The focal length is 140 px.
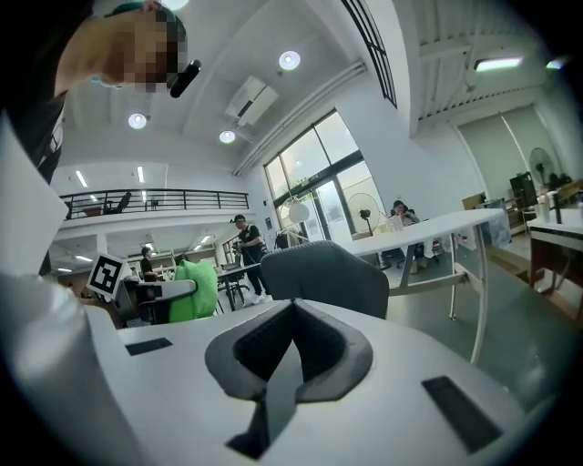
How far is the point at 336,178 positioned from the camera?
376.4 cm

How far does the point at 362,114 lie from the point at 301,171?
2.585 meters

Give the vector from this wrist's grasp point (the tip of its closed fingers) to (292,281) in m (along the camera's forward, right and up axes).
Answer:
(0.312, 0.011, -0.103)

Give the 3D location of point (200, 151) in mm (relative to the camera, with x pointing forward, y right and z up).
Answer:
(4600, -3745, 3336)

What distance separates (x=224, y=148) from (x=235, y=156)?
0.637 meters

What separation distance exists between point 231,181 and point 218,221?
2.182 metres

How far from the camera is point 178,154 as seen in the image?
3979 mm

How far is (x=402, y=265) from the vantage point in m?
1.918

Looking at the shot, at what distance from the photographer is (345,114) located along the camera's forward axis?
3.073m

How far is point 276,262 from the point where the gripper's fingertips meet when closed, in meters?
0.338

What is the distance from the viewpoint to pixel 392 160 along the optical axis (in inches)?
101.37

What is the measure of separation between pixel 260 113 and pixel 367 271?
5302 mm

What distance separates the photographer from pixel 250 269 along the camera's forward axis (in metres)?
1.765

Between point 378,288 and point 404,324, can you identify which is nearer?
point 378,288

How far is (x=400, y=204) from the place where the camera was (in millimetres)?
2074

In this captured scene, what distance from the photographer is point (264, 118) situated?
13.856 ft

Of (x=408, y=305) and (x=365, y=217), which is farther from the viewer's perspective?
(x=365, y=217)

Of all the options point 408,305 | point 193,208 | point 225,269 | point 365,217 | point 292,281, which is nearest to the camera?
point 292,281

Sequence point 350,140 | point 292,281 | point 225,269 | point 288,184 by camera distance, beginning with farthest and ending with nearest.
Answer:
point 288,184 > point 350,140 > point 225,269 > point 292,281

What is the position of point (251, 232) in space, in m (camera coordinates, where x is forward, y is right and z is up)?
(2.286, -0.676, -0.007)

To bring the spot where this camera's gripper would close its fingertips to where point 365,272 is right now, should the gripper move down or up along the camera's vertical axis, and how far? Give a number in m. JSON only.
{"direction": "down", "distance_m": 0.052}

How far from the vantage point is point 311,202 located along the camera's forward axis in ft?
14.271

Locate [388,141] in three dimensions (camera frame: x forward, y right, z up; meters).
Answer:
(2.525, 2.307, 2.164)

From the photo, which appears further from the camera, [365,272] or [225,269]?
[225,269]

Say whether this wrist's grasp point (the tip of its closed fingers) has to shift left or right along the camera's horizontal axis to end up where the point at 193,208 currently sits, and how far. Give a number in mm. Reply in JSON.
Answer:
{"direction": "left", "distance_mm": 3257}

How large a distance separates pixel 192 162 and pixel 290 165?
386.9 centimetres

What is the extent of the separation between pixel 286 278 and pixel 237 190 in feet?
20.244
